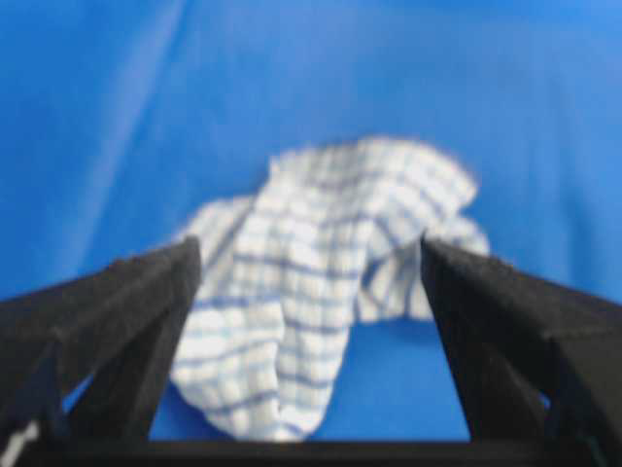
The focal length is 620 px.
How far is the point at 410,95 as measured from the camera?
425 millimetres

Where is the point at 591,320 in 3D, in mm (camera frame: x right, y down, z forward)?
(46, 14, 97)

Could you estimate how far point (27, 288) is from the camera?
33.1 centimetres

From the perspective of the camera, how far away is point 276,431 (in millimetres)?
268

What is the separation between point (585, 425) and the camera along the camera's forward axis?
0.283 feet

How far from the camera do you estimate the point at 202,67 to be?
0.440 m

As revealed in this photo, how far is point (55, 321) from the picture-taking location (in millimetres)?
100

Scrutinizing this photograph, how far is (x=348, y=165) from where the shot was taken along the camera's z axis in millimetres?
325

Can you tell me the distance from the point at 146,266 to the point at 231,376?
14.7 cm

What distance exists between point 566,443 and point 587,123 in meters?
0.375

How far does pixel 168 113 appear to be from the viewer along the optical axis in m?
0.413

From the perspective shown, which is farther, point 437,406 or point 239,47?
point 239,47

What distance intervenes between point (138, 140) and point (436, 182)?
20.0 centimetres

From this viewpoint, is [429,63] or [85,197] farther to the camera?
[429,63]

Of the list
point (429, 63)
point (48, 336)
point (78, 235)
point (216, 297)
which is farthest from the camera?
point (429, 63)

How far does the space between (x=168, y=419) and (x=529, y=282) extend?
0.227 meters

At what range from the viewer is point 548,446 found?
0.303 ft

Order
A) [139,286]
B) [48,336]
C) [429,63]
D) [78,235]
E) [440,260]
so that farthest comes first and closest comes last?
[429,63] > [78,235] > [440,260] > [139,286] > [48,336]

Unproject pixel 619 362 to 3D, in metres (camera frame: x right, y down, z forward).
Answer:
(0.046, 0.019, 0.088)

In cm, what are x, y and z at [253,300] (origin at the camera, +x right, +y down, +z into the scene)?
(-2.2, 3.3, 29.0)

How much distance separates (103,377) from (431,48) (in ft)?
1.263

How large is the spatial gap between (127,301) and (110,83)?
1.146 ft

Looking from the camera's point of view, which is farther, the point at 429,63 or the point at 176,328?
the point at 429,63
